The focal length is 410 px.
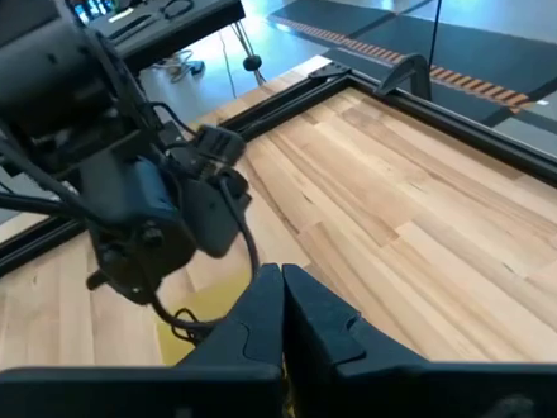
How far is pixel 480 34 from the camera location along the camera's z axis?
266.0 centimetres

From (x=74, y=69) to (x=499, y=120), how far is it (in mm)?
2115

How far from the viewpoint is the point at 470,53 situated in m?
2.512

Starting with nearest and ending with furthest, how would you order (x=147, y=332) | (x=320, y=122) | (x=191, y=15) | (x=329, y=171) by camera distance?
(x=147, y=332) → (x=329, y=171) → (x=320, y=122) → (x=191, y=15)

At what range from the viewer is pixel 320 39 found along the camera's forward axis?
11.074 ft

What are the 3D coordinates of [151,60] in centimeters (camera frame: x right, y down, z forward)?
(-29.5, -34.4, 92.7)

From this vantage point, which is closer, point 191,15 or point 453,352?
point 453,352

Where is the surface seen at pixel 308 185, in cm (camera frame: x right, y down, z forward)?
(4.0, -3.3, 58.2)

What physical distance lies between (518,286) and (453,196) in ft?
0.435

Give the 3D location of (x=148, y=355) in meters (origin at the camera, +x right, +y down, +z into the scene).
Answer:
(-0.145, 0.162, 0.444)

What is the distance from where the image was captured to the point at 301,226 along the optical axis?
52.8 cm

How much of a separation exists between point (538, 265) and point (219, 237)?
0.981 feet

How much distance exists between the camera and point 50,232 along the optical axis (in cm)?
67.0

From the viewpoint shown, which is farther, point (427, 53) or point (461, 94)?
point (427, 53)

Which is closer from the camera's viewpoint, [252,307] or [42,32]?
[252,307]

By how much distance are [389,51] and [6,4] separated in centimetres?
293.5

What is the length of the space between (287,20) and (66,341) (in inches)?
160.01

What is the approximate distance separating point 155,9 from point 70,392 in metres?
1.227

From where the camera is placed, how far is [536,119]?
1.918 m

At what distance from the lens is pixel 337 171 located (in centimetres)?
58.7

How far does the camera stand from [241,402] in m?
0.035

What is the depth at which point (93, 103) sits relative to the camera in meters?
0.242

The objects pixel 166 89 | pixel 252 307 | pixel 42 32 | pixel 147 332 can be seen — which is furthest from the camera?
pixel 166 89
